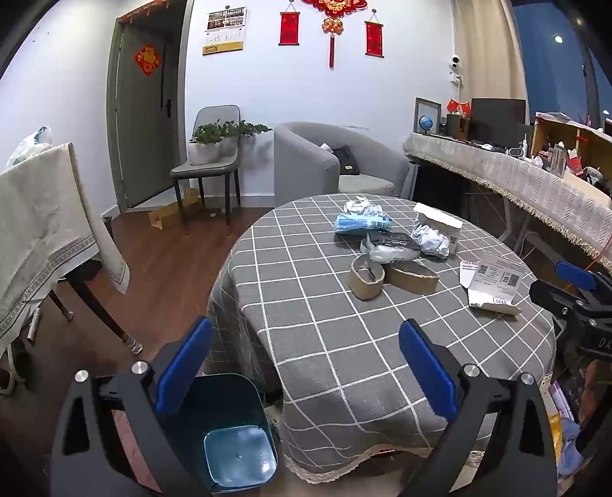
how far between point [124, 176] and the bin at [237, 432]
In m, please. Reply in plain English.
The segment joining point [124, 176] and the bin at [237, 432] has a length of 2.34 m.

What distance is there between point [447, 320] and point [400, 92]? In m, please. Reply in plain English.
The Euclidean distance from point [447, 320] to point [400, 92] measures 1.81 m.

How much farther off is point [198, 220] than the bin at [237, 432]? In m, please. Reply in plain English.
Behind the bin at [237, 432], at a greater camera distance, sits point [198, 220], by 1.11 m.

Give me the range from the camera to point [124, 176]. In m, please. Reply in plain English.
Seen from the camera, point [124, 176] lies at a depth of 1.70 m.

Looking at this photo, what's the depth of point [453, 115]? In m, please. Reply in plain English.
The estimated depth of point [453, 115] from the camera is 1.30 m.

